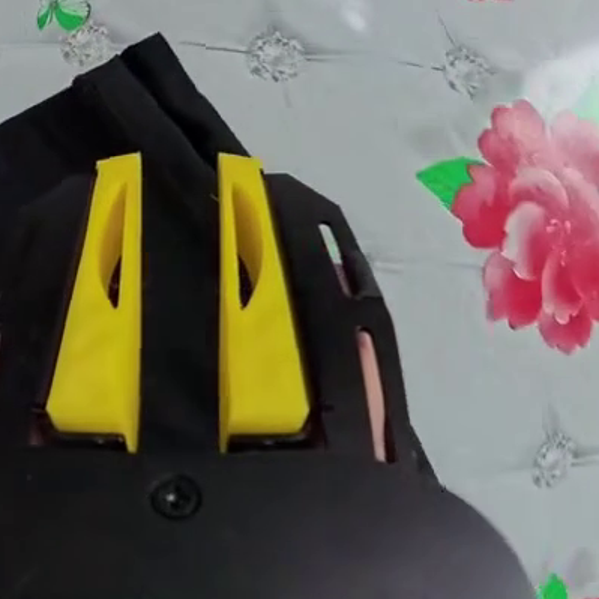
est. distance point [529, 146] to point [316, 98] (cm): 16.9
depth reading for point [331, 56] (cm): 26.7
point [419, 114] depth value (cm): 27.8
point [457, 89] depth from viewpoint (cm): 28.2
